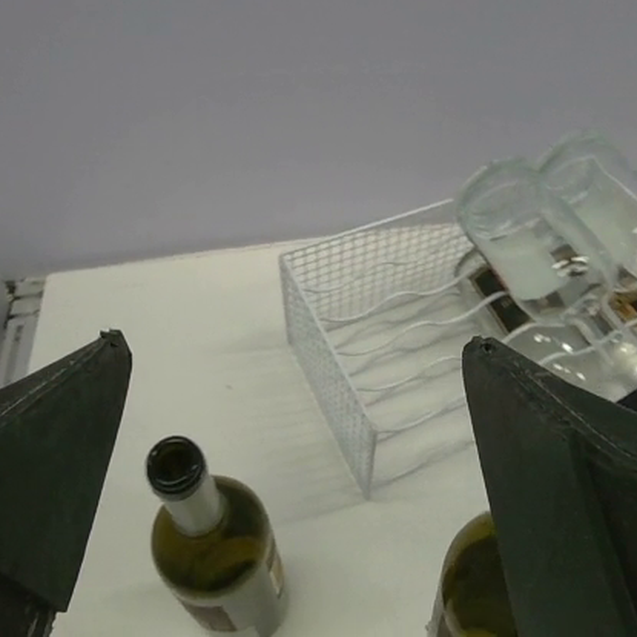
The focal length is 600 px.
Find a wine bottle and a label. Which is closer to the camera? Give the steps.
Wine bottle: at (215, 553), depth ≈ 34.5 cm
Label: at (249, 610), depth ≈ 39.4 cm
Depths: 34.5 < 39.4
Closer: wine bottle
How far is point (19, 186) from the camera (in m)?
0.673
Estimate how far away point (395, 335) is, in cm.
68.7
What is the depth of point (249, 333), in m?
0.697
